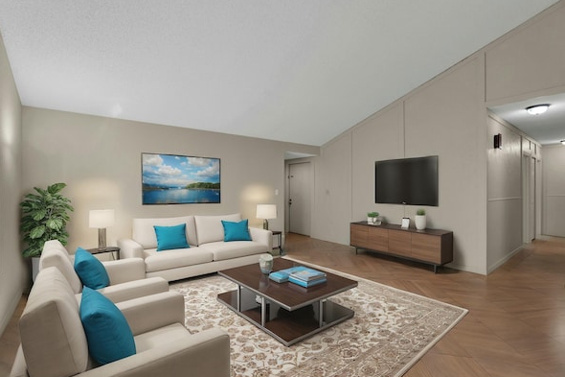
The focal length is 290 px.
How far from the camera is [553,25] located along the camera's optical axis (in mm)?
3806

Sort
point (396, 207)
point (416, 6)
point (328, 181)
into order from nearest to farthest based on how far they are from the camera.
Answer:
point (416, 6) → point (396, 207) → point (328, 181)

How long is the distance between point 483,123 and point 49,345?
5.30 m

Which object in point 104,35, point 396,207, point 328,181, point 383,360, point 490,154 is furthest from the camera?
point 328,181

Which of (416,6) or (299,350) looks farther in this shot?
(416,6)

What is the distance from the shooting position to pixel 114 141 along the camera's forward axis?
428cm

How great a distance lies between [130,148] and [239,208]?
2.22 metres

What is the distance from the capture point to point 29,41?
2.65m

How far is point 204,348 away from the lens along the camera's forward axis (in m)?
1.34

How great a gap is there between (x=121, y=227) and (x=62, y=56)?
2444mm

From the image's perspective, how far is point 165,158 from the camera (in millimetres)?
4731

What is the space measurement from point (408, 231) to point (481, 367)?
2.82m

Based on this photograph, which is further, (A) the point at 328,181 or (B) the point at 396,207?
(A) the point at 328,181

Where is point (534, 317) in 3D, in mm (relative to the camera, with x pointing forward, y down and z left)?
(2978, 1300, -2546)

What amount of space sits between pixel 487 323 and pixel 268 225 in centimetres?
397

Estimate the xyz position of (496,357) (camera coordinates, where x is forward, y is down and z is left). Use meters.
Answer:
(2.25, 1.30, -1.64)

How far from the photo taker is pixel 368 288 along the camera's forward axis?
3.69m

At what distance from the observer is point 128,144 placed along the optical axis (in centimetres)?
441

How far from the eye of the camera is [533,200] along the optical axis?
23.4 feet

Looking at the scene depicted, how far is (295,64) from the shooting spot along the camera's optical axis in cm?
389

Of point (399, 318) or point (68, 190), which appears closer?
point (399, 318)

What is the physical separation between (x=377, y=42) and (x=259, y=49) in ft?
5.18

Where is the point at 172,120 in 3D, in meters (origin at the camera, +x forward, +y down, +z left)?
(4.65, -1.10, 1.79)
